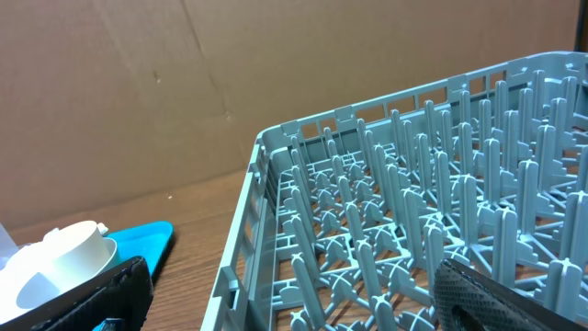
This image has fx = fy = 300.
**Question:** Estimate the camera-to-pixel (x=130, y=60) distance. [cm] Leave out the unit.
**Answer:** 54.8

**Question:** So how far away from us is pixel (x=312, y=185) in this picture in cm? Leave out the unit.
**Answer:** 48.8

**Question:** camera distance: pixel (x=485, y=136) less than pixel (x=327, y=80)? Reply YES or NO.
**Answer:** YES

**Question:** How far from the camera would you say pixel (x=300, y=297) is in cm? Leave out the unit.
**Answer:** 29.4

